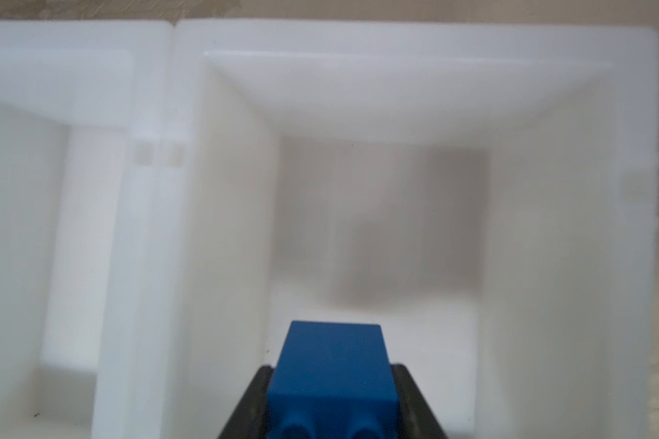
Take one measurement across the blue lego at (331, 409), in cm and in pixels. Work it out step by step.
Physical span ≈ 2.9 cm
Edge pixels: (267, 408), (397, 411)
Span in the image = √((397 - 267)² + (411 - 408)²) = 130 px
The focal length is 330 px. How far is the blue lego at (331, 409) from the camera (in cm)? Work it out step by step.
Distance from the camera = focal length · physical span / span in the image = 330 · 2.9 / 130 = 7.4 cm
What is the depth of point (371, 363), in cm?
8.8
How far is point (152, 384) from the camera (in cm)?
8.5
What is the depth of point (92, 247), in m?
0.17
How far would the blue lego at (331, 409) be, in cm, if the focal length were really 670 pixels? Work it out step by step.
Distance from the camera = focal length · physical span / span in the image = 670 · 2.9 / 130 = 14.9 cm
